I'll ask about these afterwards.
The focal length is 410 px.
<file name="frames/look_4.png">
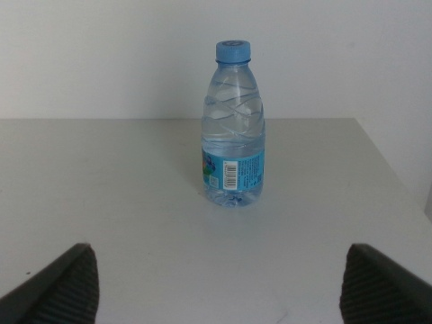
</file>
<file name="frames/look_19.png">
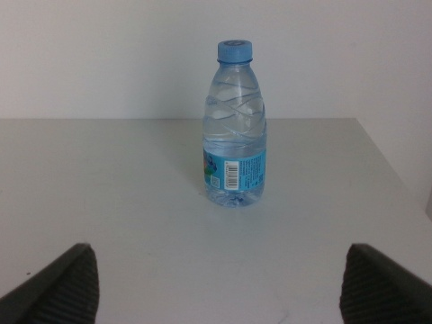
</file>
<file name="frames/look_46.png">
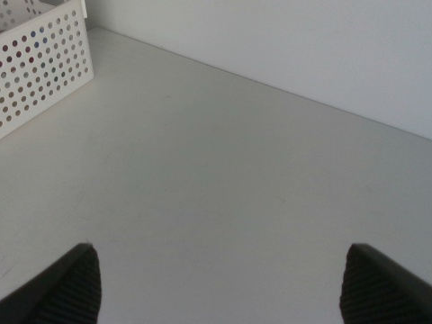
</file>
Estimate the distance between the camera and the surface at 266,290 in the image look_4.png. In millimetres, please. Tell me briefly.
It's roughly 322 millimeters from the lens.
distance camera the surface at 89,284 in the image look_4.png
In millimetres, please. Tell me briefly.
I'd say 108 millimeters.
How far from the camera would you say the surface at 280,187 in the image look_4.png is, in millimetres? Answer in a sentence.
The surface at 280,187 in the image look_4.png sits about 461 millimeters away.
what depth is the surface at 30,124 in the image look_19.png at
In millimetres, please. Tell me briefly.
Somewhere near 628 millimeters.
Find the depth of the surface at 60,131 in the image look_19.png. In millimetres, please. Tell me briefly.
Depth: 602 millimeters.
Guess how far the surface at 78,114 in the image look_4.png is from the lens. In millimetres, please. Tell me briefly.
635 millimeters, roughly.
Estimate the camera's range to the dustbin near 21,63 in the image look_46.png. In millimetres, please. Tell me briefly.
I'd estimate 551 millimeters.
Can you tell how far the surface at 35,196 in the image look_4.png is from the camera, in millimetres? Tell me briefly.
Roughly 442 millimeters from the viewpoint.
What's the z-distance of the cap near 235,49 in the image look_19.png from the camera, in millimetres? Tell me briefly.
Estimated at 350 millimeters.
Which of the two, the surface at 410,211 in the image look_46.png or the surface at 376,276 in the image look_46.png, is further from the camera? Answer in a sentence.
The surface at 410,211 in the image look_46.png lies farther out.
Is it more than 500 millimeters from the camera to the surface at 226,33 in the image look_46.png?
Yes
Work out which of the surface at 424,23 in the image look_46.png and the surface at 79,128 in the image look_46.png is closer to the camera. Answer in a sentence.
The surface at 424,23 in the image look_46.png is in front.
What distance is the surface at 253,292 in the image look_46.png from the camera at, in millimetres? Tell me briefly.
Approximately 397 millimeters.
